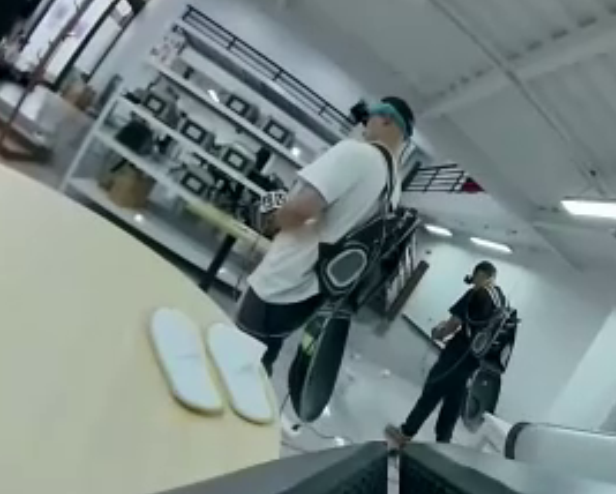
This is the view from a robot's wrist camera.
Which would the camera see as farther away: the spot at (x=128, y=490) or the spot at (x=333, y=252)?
spot at (x=333, y=252)

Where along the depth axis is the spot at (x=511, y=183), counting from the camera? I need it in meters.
3.95

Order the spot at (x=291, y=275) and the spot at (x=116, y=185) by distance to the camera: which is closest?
spot at (x=291, y=275)

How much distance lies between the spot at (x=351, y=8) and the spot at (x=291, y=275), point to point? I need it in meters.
3.06

